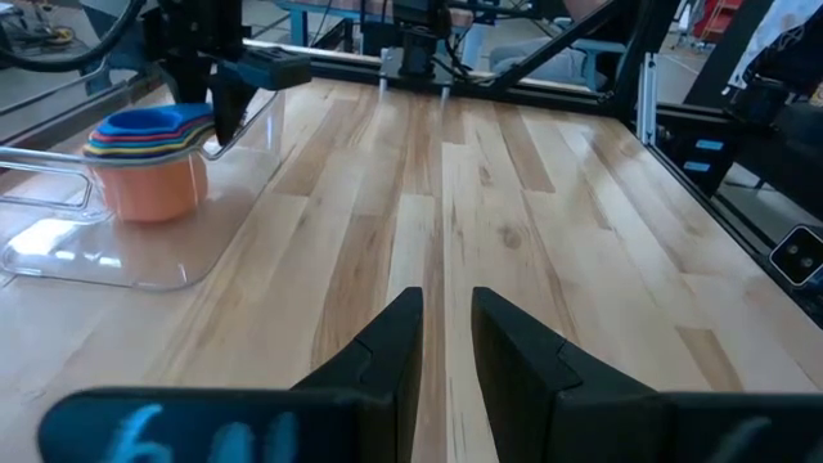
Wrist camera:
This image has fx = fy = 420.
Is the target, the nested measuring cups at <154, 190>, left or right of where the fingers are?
Left, no doubt.
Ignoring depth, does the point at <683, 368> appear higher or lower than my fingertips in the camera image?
The point at <683, 368> is lower in the camera image.
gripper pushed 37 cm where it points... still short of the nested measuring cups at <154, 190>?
No.
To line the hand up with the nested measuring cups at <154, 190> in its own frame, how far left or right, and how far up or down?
You'd move 21.5 cm left and 2.3 cm down.
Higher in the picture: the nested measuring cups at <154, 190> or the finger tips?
In the picture, the nested measuring cups at <154, 190> appears higher than the finger tips.
